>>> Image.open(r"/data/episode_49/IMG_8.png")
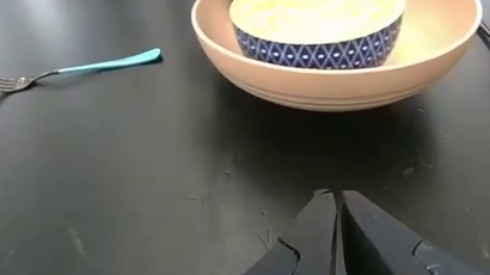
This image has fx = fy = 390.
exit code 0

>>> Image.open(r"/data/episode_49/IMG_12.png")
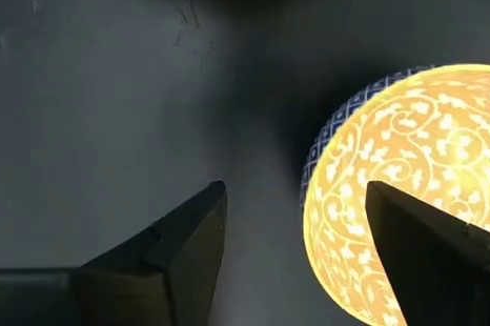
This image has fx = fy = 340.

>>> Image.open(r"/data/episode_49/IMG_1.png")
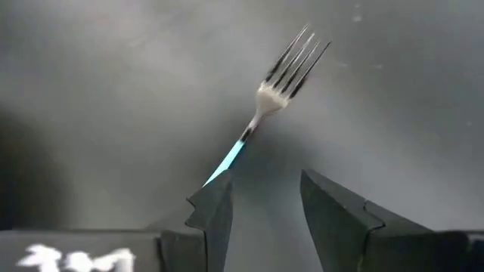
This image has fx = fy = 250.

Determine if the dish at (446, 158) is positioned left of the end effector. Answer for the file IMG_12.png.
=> no
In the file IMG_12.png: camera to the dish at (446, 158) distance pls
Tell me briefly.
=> Roughly 17.9 cm.
